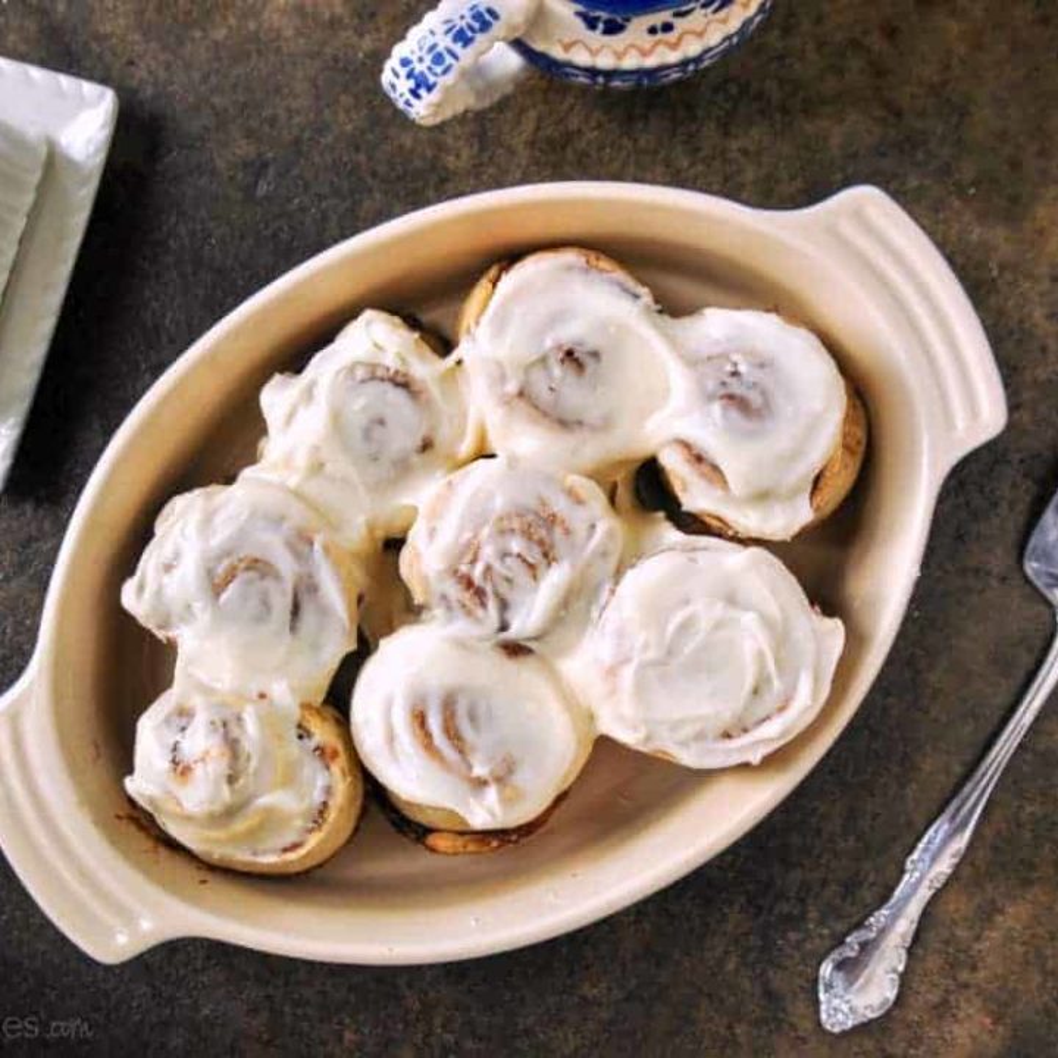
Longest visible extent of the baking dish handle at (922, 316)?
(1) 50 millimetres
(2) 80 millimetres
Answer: 2
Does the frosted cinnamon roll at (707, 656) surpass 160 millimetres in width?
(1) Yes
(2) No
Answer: 2
